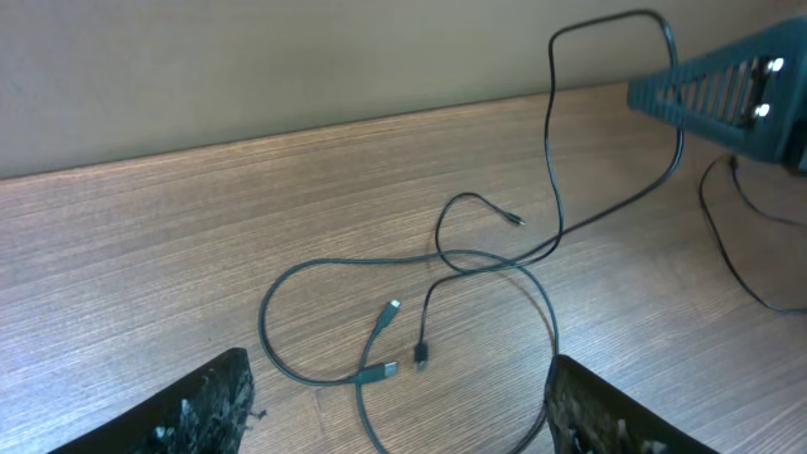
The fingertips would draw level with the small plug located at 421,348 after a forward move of 0.24 m.
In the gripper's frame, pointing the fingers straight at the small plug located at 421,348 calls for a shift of 0.02 m to the right and 0.22 m down.
